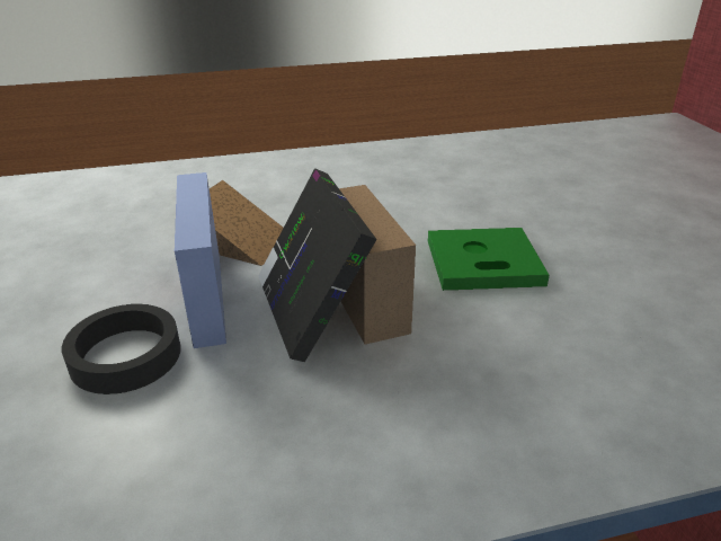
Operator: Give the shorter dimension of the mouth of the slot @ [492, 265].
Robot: 0.6 inches.
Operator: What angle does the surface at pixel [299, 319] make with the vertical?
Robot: 31 degrees.
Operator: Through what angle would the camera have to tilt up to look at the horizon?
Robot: 33 degrees.
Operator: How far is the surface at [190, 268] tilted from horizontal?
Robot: 90 degrees.
